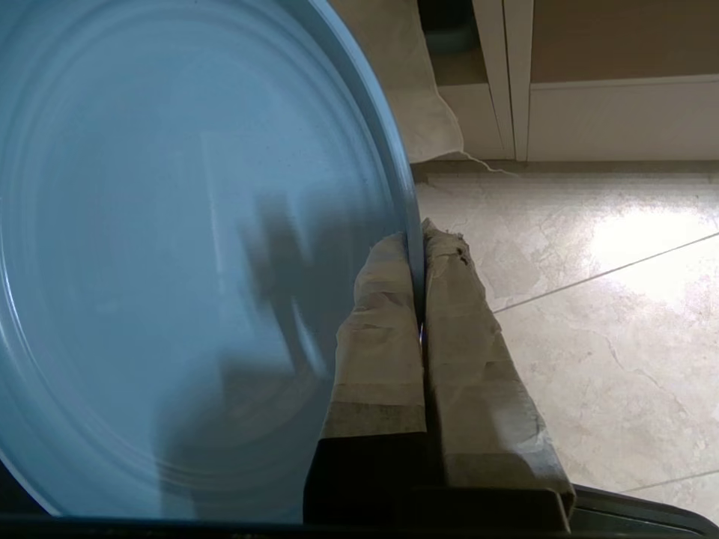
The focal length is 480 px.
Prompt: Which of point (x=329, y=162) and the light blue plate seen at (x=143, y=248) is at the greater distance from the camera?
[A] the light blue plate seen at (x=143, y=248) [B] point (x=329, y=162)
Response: A

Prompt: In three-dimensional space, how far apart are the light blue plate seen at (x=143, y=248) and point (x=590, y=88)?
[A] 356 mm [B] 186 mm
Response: A

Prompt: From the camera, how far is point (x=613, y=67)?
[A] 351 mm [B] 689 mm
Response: A

